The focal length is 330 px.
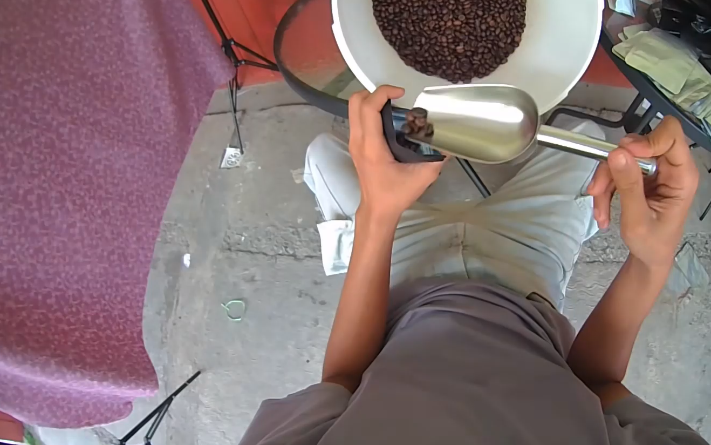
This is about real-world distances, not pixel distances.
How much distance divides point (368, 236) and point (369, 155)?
9.0cm

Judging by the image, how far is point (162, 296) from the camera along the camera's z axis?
117.9cm

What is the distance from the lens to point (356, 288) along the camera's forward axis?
36.0 cm

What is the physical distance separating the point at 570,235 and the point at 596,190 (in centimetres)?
34.4

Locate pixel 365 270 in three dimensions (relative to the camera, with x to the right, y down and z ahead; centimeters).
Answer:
(1.0, 5.1, 35.2)

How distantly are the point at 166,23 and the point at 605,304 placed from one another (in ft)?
4.025

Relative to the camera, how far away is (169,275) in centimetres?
121.6

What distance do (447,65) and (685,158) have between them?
0.305 metres

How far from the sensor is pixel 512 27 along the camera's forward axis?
337mm

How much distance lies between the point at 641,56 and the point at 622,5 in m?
0.196

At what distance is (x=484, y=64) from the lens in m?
0.353

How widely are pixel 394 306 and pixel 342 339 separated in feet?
0.271

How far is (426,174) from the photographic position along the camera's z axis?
1.007 feet

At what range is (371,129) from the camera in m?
0.278

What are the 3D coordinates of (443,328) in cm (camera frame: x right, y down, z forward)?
(9.3, 11.8, 34.2)

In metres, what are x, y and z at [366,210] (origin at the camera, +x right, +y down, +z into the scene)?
(0.011, -0.012, 0.338)

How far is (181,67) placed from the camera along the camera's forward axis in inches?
37.00

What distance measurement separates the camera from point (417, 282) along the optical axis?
0.414 meters
